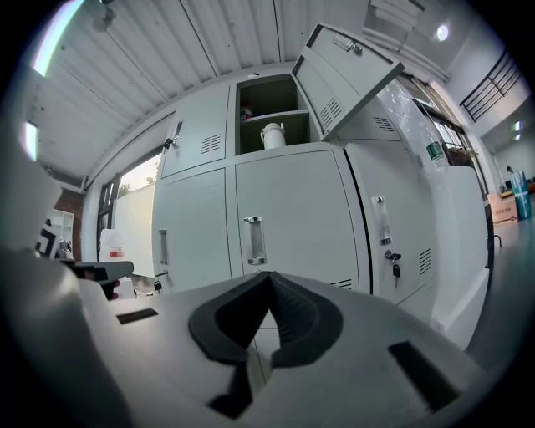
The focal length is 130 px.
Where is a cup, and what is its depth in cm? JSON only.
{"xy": [273, 136], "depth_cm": 35.7}
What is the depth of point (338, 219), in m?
0.263
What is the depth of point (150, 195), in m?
1.293
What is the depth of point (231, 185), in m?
0.313
